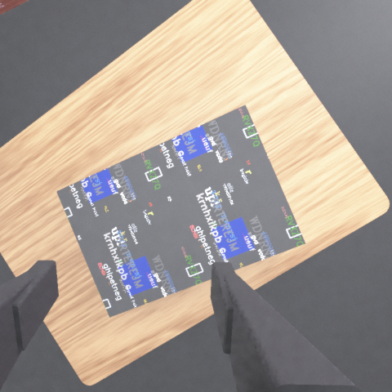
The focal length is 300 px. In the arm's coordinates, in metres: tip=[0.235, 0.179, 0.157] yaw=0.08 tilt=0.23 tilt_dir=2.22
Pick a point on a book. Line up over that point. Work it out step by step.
Book: pixel (181, 213)
Spot straight below the gripper: (179, 219)
Gap right in the image ~ 0.003 m
Gap up in the image ~ 0.007 m
Image right, in the arm's axes = (cos(yaw), sin(yaw)) = (cos(0.08), sin(0.08)) = (0.997, 0.080)
Image up, in the arm's axes = (-sin(yaw), cos(yaw)) = (-0.080, 0.997)
Move = gap right * image right + gap up * image up = 0.003 * (0.997, 0.080) + 0.007 * (-0.080, 0.997) = (0.002, 0.007) m
Target = tip + move = (0.235, 0.179) + (0.002, 0.007) = (0.237, 0.186) m
Length of the move = sqrt(0.002**2 + 0.007**2) = 0.007 m
Lined up before moving (within 0.02 m)? 0.007 < 0.02, so yes
